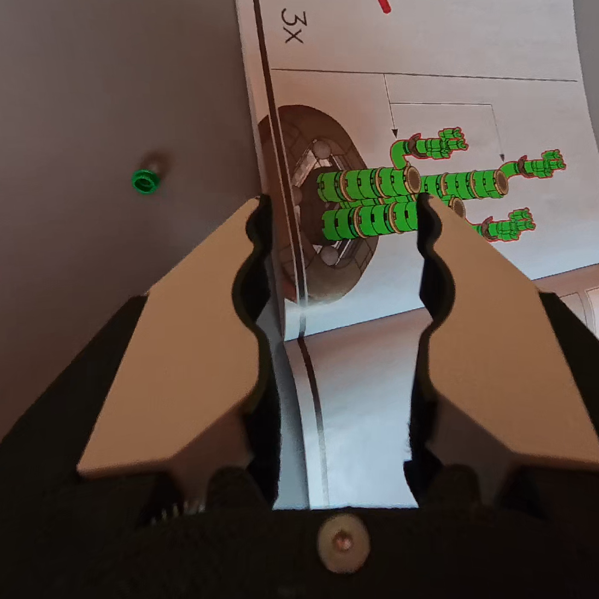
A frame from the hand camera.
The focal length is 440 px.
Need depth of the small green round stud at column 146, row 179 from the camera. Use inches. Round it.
The distance between the lens and the small green round stud at column 146, row 179 is 6 in.
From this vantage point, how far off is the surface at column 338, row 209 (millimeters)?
Measured from the camera, the surface at column 338, row 209 is 163 mm away.
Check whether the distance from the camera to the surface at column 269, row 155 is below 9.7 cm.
No.
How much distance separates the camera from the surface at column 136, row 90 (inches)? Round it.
In this image, the depth of the surface at column 136, row 90 is roughly 5 in.
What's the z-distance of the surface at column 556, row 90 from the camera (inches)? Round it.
Along the camera's viewing axis, the surface at column 556, row 90 is 8 in out.
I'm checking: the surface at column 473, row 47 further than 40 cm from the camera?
No.
